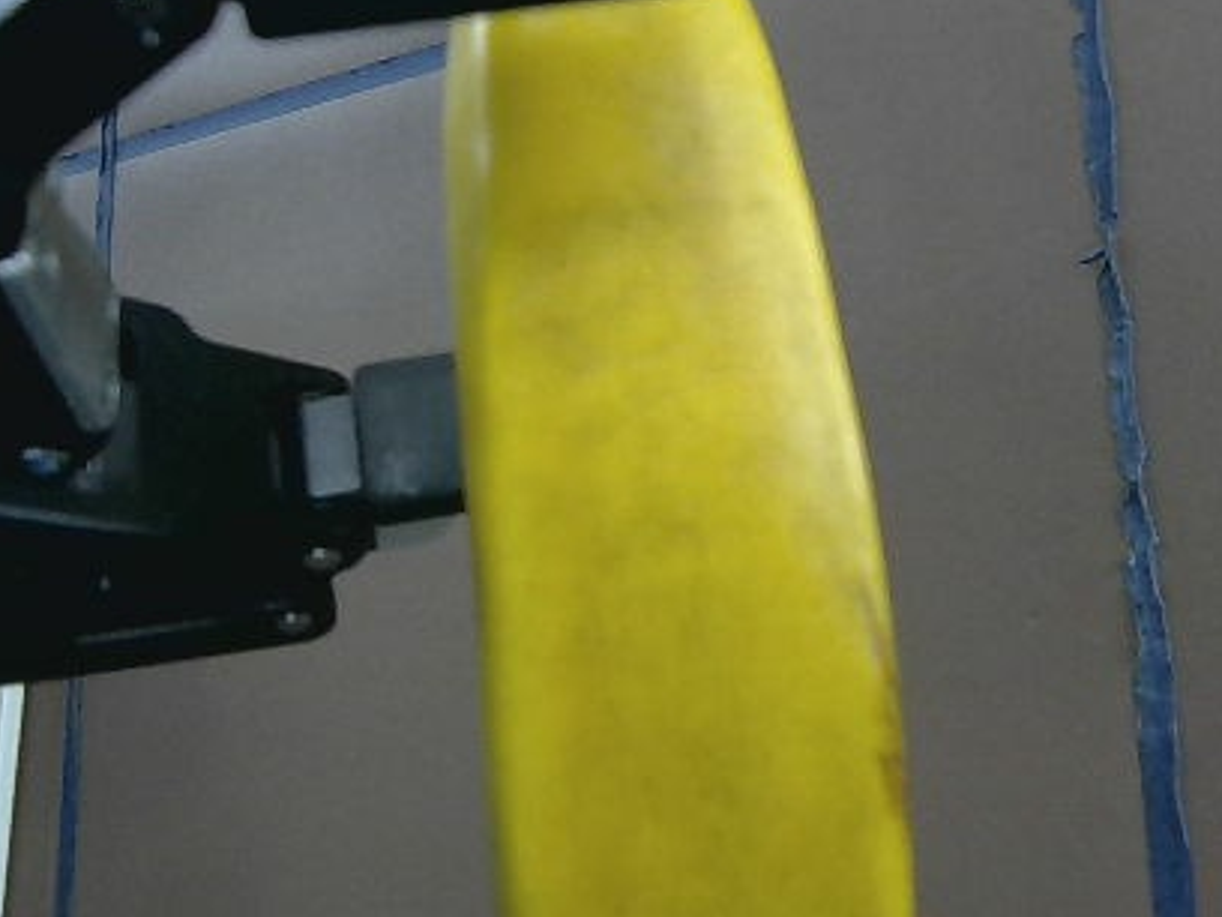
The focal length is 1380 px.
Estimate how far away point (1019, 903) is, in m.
0.347
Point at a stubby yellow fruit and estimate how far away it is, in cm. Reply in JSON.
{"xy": [669, 480], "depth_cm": 12.3}
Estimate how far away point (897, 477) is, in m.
0.383
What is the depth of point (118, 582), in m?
0.191
